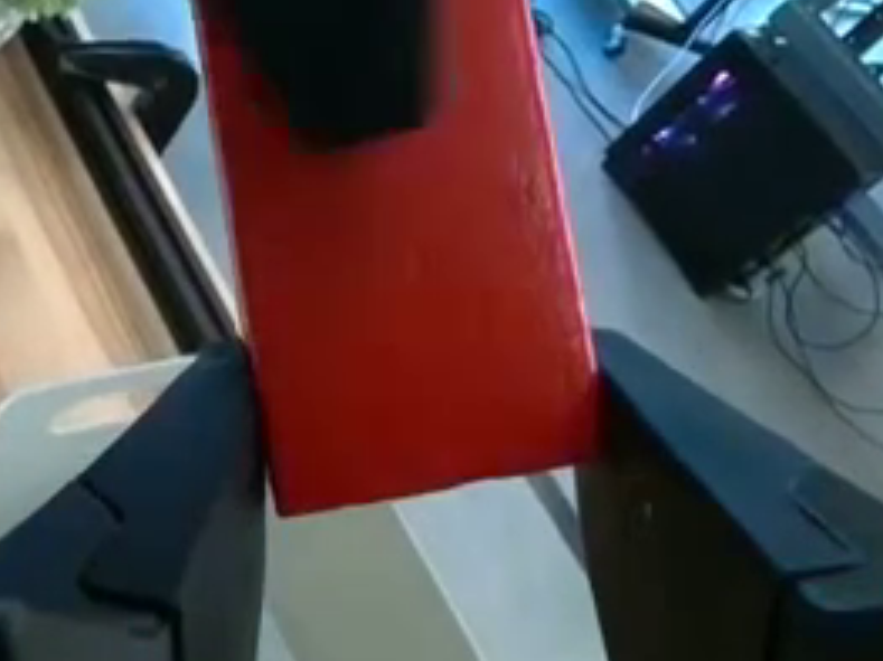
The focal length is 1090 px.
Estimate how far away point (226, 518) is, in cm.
8.2
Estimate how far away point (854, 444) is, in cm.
260.8
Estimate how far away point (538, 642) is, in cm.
175.0
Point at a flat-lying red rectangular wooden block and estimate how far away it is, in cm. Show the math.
Location: (404, 243)
Opposite edges: (226, 186), (546, 128)
Span in the image = sqrt((546 - 226)**2 + (186 - 128)**2) = 325 px
True span ~ 2.9 cm
Distance = focal length * true span / span in the image = 1090 * 2.9 / 325 = 9.7 cm
